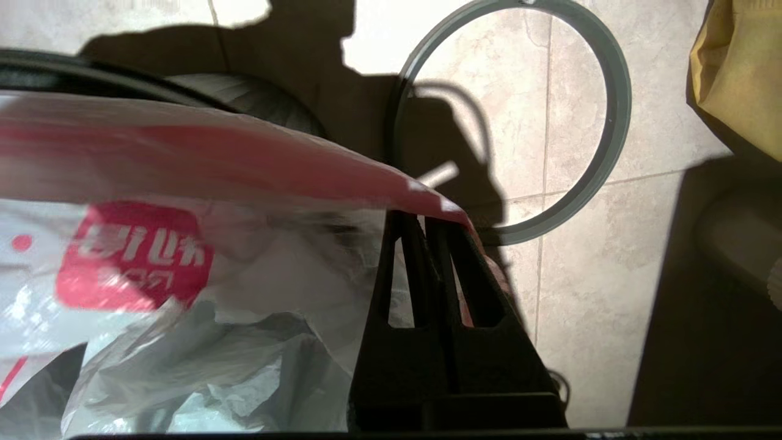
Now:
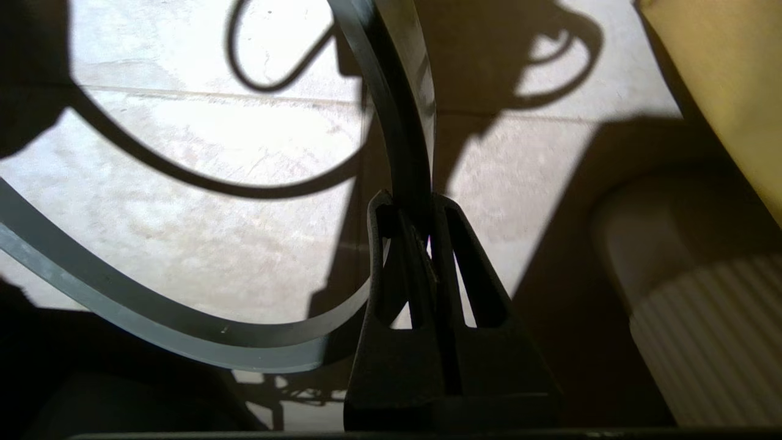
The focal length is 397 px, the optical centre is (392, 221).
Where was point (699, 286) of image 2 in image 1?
out of view
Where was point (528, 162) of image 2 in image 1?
[646, 206]
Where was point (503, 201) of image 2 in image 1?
[634, 237]
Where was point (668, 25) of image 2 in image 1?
[722, 110]
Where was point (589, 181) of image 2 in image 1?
[687, 209]
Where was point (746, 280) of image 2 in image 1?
out of view
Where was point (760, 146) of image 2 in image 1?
out of view
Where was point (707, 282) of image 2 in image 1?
out of view
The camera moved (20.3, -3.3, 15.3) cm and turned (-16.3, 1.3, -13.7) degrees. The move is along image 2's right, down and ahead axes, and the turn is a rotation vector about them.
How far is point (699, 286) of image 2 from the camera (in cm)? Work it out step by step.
Same point in image 1: out of view, so can't triangulate
Depth by eye ≈ 24.1 cm
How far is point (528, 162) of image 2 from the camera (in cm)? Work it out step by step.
Same point in image 1: (646, 206)
Lens distortion: small
With the camera's turn undone = (646, 206) rotated by (16.3, -1.3, 13.7) degrees = (651, 153)
Parallax in x = 651 − 528 = 123 px
Pixels from centre = 651 − 392 = 259 px
Depth = (focal length × move right − pixels from centre × move ahead) ÷ parallax = (397 × 20.3 − 259 × 15.3) ÷ 123 = (8059.1 − 3962.7) ÷ 123 = 4096.4 ÷ 123 = 33.3 cm
